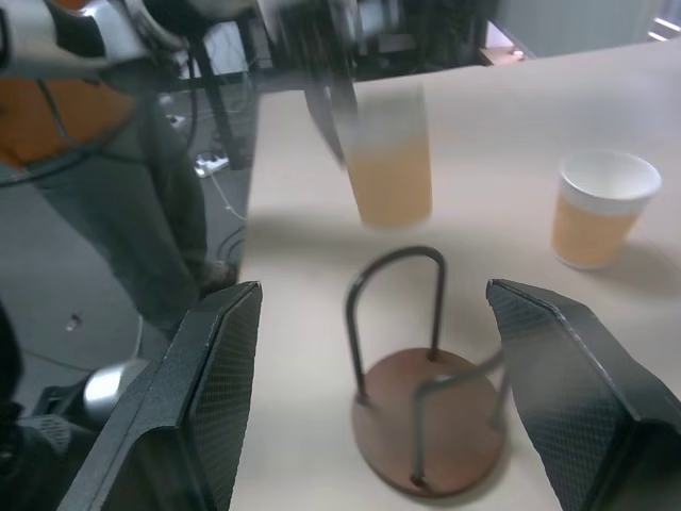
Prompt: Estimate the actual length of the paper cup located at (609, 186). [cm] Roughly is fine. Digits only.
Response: 10

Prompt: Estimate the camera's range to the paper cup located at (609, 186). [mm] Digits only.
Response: 351

